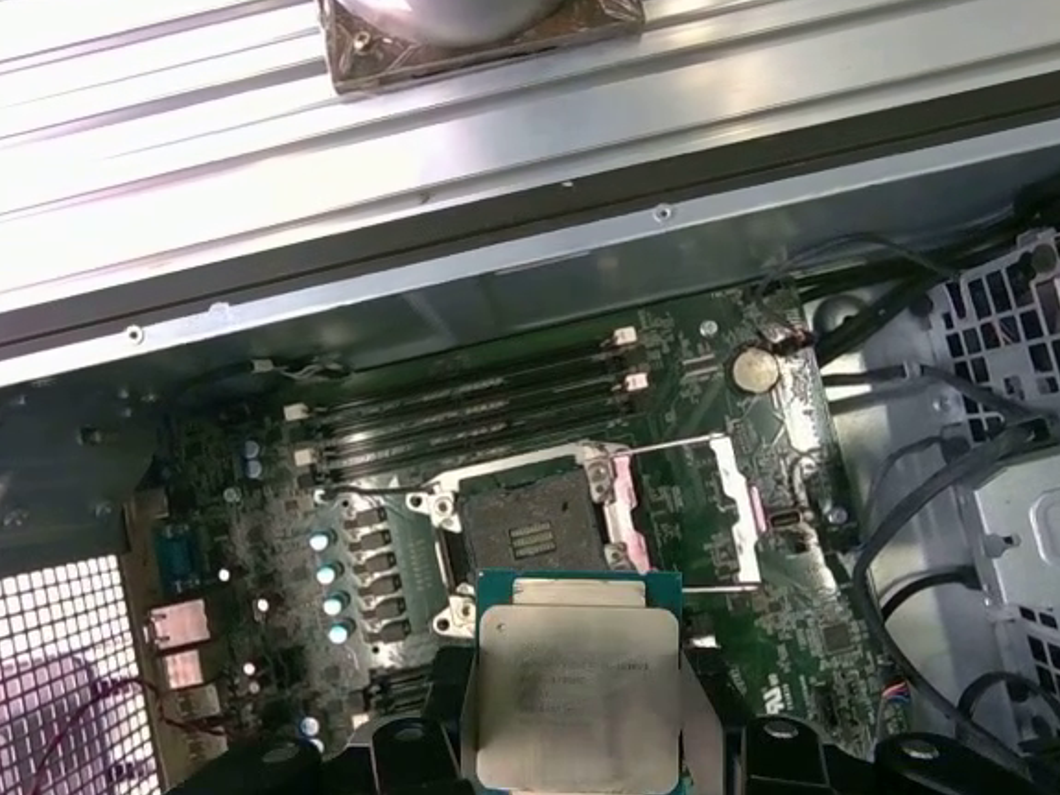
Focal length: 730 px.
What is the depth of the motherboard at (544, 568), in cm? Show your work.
Physical span ≈ 28.3 cm
Endpoints: (200, 633), (853, 511)
Apparent span = √((853 - 200)² + (633 - 511)²) = 664 px
Depth = focal length · physical span / apparent span = 730 · 28.3 / 664 = 31.1 cm
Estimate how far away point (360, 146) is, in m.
0.368
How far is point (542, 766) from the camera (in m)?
0.153
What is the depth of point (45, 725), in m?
0.236
